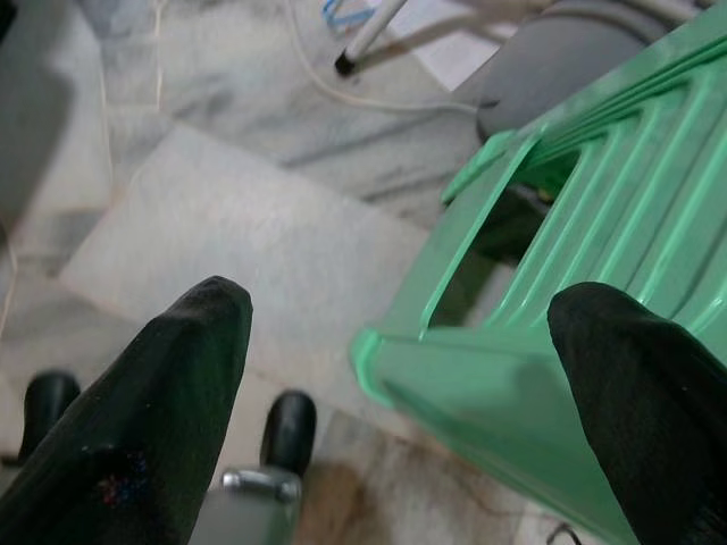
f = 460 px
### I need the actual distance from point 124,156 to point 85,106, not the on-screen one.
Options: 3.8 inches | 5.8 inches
3.8 inches

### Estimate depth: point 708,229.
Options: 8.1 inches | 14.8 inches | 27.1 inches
8.1 inches

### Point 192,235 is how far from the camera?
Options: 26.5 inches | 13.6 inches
26.5 inches

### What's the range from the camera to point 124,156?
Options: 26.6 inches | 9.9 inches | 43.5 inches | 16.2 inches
26.6 inches

